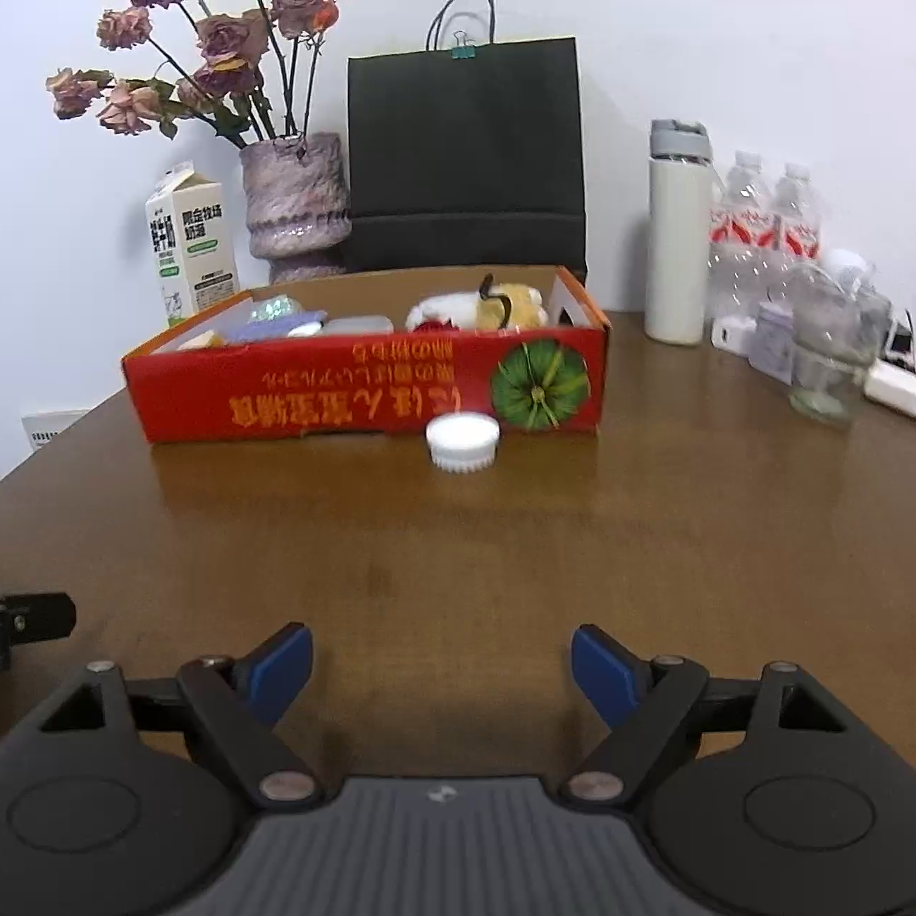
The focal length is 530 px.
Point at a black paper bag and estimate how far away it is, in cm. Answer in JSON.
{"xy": [466, 155], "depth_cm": 44.3}
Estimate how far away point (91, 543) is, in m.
0.25
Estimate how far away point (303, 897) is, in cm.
3.8
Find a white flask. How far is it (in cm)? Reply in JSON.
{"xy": [678, 233], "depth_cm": 40.9}
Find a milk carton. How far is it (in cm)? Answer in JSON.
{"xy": [192, 246], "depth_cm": 46.9}
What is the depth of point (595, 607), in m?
0.20
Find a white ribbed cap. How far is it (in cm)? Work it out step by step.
Pixel: (462, 440)
Edge pixels: (427, 442), (498, 442)
Apparent size = 498 − 427 = 71 px
Real size ≈ 3.9 cm
Distance from the camera = focal length × real size ÷ apparent size = 530 × 3.9 ÷ 71 = 29.1 cm
